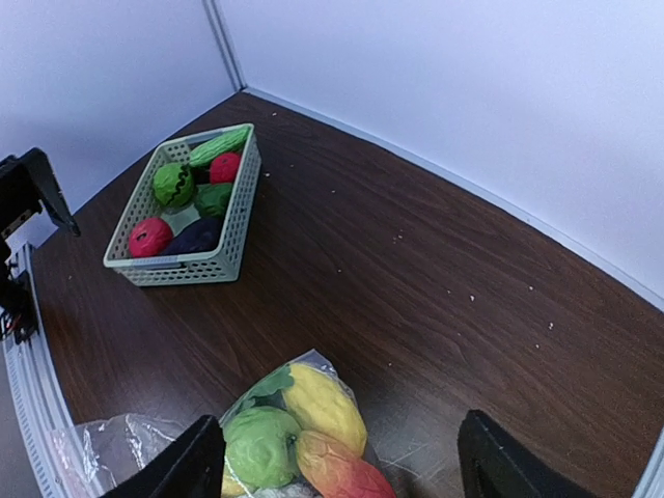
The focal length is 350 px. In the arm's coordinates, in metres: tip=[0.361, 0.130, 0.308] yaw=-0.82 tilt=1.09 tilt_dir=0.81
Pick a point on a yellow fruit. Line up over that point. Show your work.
Yellow fruit: pixel (316, 399)
Spot straight below the gripper: (370, 466)
Gap right in the picture ≈ -0.048 m
Gap up in the picture ≈ 0.066 m
Picture right, in the arm's axes = (cos(yaw), sin(yaw)) = (cos(-0.82), sin(-0.82)) = (0.682, -0.731)
Picture up, in the arm's axes = (-sin(yaw), cos(yaw)) = (0.731, 0.682)
Move = gap right × picture right + gap up × picture up = -0.048 × (0.682, -0.731) + 0.066 × (0.731, 0.682) = (0.016, 0.080) m
Target = tip + move = (0.361, 0.130) + (0.016, 0.080) = (0.377, 0.210) m
Length of the move = √(0.016² + 0.080²) = 0.082 m
Lined up before moving (within 0.02 m)? 0.082 ≥ 0.02, so no
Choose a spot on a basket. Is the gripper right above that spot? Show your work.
Basket: pixel (218, 265)
Spot straight below the gripper: (370, 466)
Gap right in the picture ≈ -0.191 m
Gap up in the picture ≈ 0.248 m
Picture right, in the arm's axes = (cos(yaw), sin(yaw)) = (cos(-0.82), sin(-0.82)) = (0.682, -0.731)
Picture up, in the arm's axes = (-sin(yaw), cos(yaw)) = (0.731, 0.682)
Move = gap right × picture right + gap up × picture up = -0.191 × (0.682, -0.731) + 0.248 × (0.731, 0.682) = (0.051, 0.309) m
Target = tip + move = (0.361, 0.130) + (0.051, 0.309) = (0.412, 0.439) m
Length of the move = √(0.051² + 0.309²) = 0.313 m
Lined up (within 0.02 m)? 0.313 ≥ 0.02, so no
